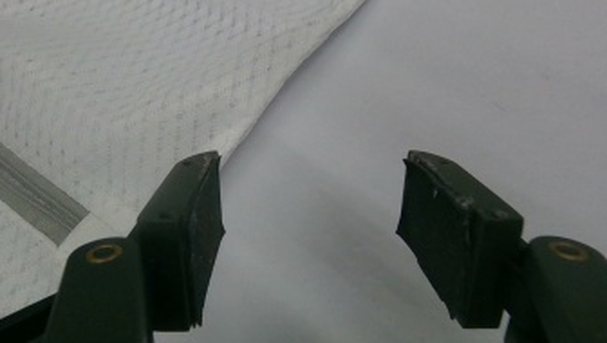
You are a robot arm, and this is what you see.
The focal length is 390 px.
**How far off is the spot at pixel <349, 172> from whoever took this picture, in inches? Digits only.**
6

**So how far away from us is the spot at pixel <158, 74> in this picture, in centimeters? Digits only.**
16

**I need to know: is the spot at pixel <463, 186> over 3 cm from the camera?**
Yes

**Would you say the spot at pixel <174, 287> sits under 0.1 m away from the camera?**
Yes

